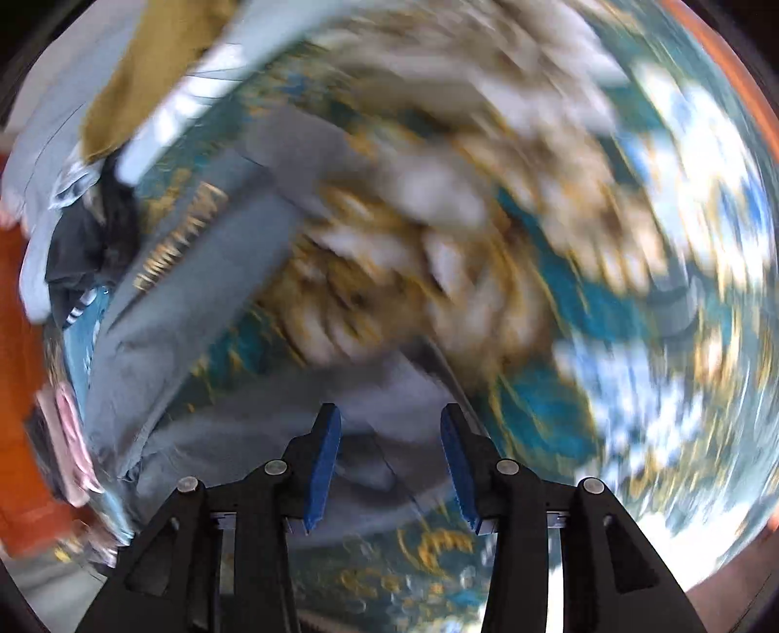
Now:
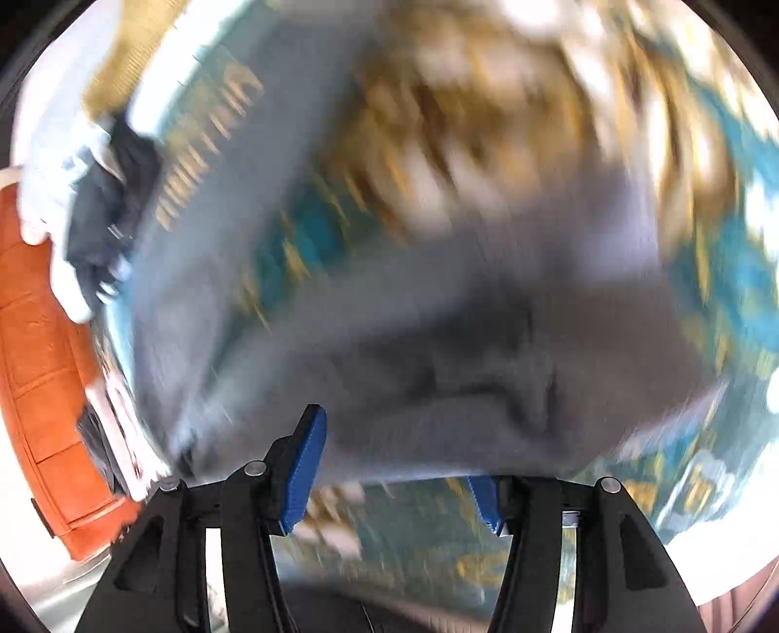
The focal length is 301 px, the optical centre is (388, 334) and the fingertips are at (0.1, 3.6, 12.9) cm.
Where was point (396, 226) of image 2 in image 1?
[298, 354]
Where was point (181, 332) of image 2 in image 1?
[142, 378]
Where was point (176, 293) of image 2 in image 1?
[141, 346]
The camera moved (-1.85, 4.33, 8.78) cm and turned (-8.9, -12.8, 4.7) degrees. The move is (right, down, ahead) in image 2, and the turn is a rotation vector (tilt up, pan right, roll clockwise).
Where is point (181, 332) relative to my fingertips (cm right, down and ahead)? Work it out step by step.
Match in image 1: (142, 378)
Lens distortion: too large to triangulate
Estimated depth: about 23.4 cm
Right of the camera: about -19.6 cm
Down from the camera: about -0.2 cm
From the fingertips = (right, down, depth) - fingertips = (-19.6, -0.2, 23.4) - (0.1, 3.6, 12.9) = (-19.7, -3.8, 10.5) cm
Between the fingers? no
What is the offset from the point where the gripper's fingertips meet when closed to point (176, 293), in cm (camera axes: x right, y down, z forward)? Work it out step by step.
Match in image 1: (141, 346)
Lens distortion: too large to triangulate
Estimated depth: about 23.3 cm
Right of the camera: about -20.4 cm
Down from the camera: about -4.0 cm
From the fingertips = (right, down, depth) - fingertips = (-20.4, -4.0, 23.3) - (0.1, 3.6, 12.9) = (-20.5, -7.6, 10.4) cm
Between the fingers? no
